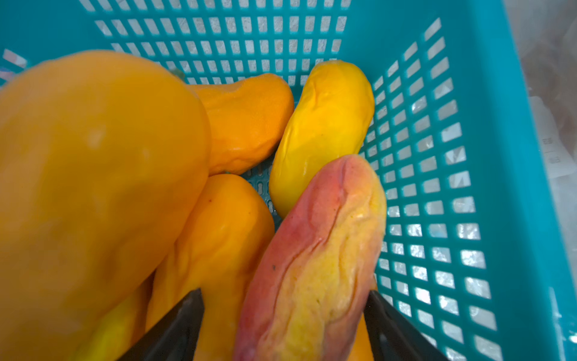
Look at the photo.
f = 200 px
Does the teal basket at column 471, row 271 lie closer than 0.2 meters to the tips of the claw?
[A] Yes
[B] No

A

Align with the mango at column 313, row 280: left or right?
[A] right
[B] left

A

